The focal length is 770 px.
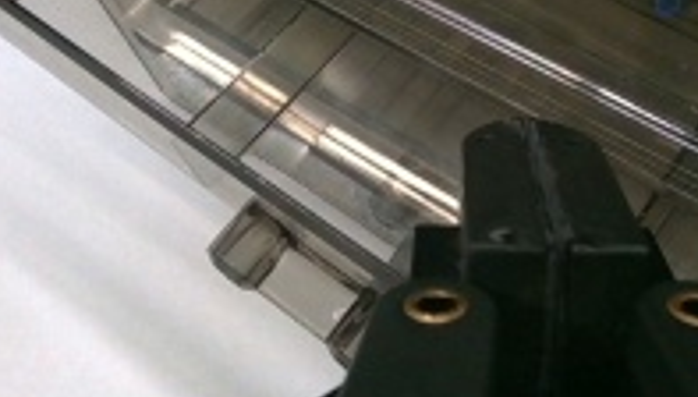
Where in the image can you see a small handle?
(249,239)

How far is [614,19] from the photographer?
0.217 metres

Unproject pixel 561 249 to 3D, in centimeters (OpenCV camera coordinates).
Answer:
(2.1, 0.5, 7.5)

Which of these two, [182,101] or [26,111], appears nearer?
[182,101]

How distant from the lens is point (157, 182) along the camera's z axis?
0.787 feet

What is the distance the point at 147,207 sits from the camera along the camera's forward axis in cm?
23.7

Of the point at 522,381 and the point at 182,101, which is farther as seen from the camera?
the point at 182,101

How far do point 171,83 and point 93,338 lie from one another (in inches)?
2.87

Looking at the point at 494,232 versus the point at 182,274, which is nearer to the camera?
the point at 494,232

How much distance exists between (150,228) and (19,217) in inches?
1.65

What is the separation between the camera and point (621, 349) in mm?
76

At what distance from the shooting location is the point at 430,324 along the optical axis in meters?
0.068

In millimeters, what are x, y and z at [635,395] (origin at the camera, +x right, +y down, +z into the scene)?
(27, 18, 72)

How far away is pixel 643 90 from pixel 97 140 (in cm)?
16.6

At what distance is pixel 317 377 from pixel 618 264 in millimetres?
142

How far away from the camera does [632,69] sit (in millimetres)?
211

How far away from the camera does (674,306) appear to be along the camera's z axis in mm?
68

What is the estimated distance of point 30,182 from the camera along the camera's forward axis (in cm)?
24.9
